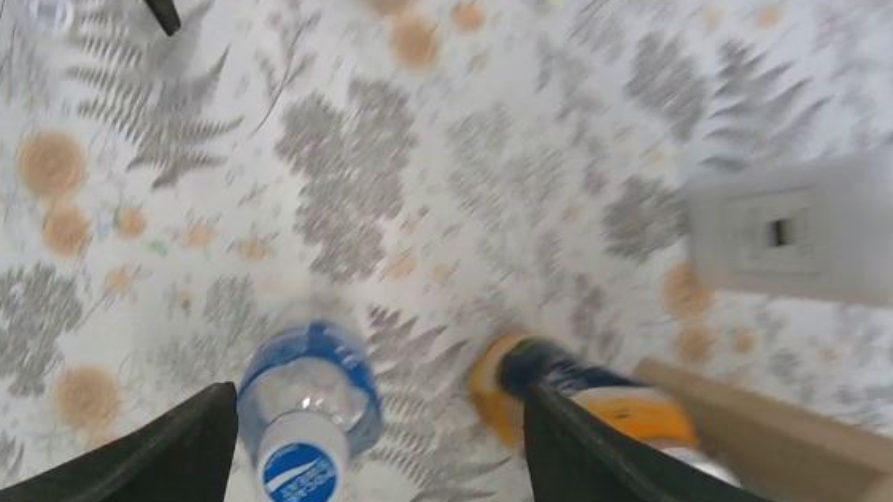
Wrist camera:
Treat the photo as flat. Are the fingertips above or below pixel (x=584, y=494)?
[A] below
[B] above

[B] above

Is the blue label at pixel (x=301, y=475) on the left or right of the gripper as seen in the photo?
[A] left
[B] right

[A] left

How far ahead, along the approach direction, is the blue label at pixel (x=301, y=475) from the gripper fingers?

0.010 m

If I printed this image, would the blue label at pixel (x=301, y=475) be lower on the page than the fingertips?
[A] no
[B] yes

[B] yes

